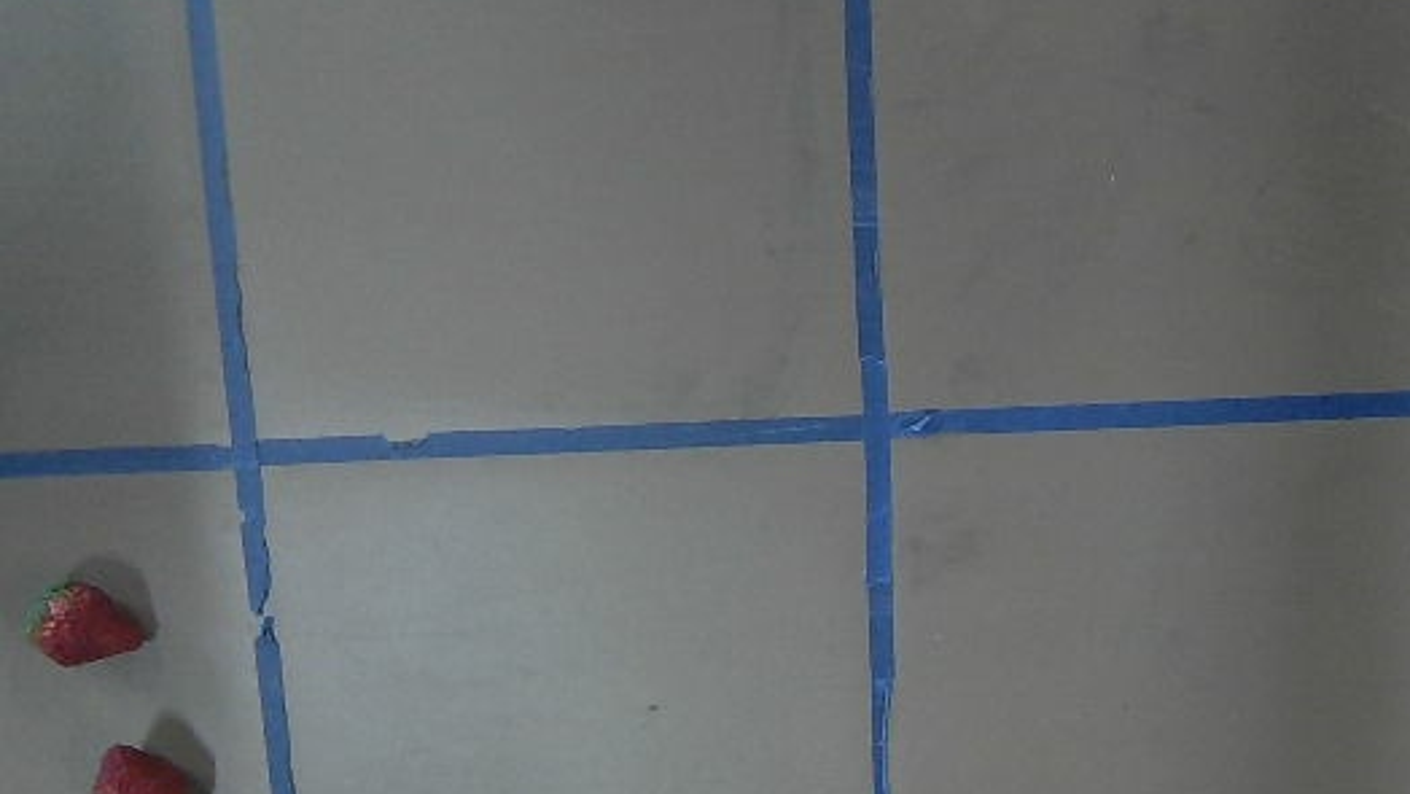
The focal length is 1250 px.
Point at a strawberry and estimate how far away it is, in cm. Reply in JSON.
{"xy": [73, 623], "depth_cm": 46.8}
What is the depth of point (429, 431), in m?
0.482
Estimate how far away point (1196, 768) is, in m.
0.512
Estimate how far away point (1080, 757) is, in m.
0.510
